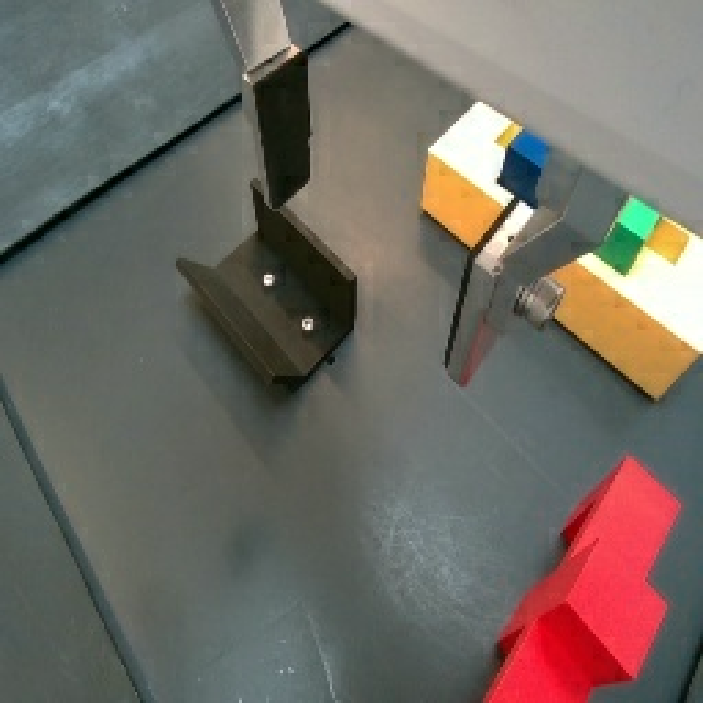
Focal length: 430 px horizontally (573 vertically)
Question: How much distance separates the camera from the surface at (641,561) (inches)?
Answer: Approximately 8.5 inches.

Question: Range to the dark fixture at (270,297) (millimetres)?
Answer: Approximately 365 millimetres.

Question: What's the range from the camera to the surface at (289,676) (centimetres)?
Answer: Approximately 25.4 centimetres.

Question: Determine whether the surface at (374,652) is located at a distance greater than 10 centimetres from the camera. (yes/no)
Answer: Yes.

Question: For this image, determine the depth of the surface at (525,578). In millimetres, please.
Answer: Approximately 276 millimetres.

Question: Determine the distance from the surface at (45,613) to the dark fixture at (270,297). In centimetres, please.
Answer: Approximately 22.0 centimetres.

